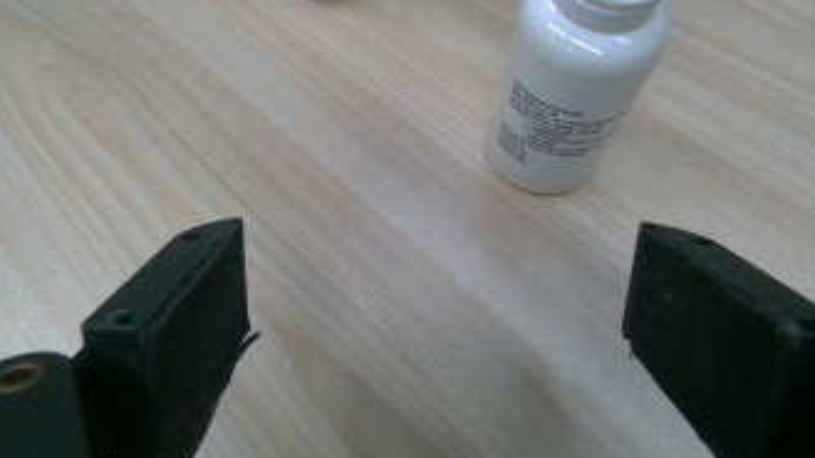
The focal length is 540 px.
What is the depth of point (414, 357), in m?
0.13
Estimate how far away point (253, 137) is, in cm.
15.7
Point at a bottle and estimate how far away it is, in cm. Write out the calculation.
Pixel: (590, 40)
Edges: (518, 30), (652, 64)
Size in the image = sqrt((652 - 518)**2 + (64 - 30)**2) = 138 px
Actual size ~ 2.7 cm
Distance = focal length * actual size / size in the image = 540 * 2.7 / 138 = 10.6 cm
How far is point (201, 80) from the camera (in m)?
0.17
